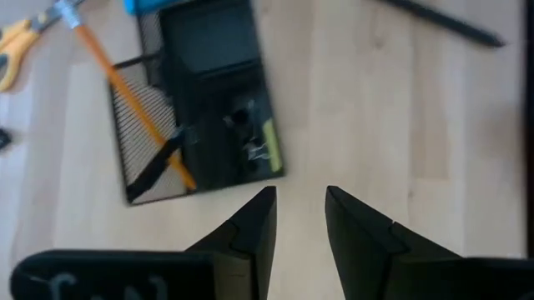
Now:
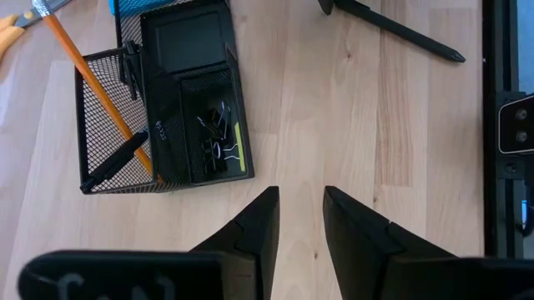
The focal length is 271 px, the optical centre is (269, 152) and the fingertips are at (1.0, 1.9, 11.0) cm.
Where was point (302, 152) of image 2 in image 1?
[334, 148]
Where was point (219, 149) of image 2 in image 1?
[248, 149]
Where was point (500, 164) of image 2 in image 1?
out of view
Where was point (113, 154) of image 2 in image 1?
[148, 164]
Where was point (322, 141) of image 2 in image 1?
[353, 136]
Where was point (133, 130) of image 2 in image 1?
[165, 136]
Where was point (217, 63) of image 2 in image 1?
[242, 63]
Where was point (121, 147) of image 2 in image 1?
[156, 156]
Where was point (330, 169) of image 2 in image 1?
[364, 164]
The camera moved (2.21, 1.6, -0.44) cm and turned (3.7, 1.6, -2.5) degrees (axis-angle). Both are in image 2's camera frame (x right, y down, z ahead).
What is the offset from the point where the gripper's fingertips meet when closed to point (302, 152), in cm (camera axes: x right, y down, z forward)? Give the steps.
Match in image 1: (334, 148)
Lens distortion: small
Without the rotation = (334, 148) rotated by (-3.7, -1.6, 2.5) degrees = (326, 168)
Shift in x = 326 − 302 = 24 px
Pixels from centre = 326 − 269 = 57 px
Depth = (focal length × move right − pixels from centre × move ahead) / shift = (271 × 2.21 − 57 × (-0.44)) / 24 = (598.91 − (-25.08)) / 24 = 623.99 / 24 = 26.0 cm
Right of the camera = (x − centre x) × depth / focal length = (302 − 269) × 26.0 / 271 = 3.2 cm
Down from the camera = (y − centre y) × depth / focal length = (152 − 152) × 26.0 / 271 = 0.0 cm
Offset = (right, down, depth) − fingertips = (3.2, 0.0, 26.0) − (1.0, 1.9, 11.0) = (2.2, -1.9, 15.0) cm
Is that point where the fingertips would close? no
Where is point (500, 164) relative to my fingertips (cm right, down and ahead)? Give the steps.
Match in image 1: out of view, so can't triangulate
Depth ≈ 23.8 cm
Right of the camera ≈ 20.6 cm
Down from the camera ≈ 1.0 cm
Offset = (right, down, depth) − fingertips = (20.6, 1.0, 23.8) − (1.0, 1.9, 11.0) = (19.6, -0.9, 12.8) cm
Is that point where the fingertips would close? no
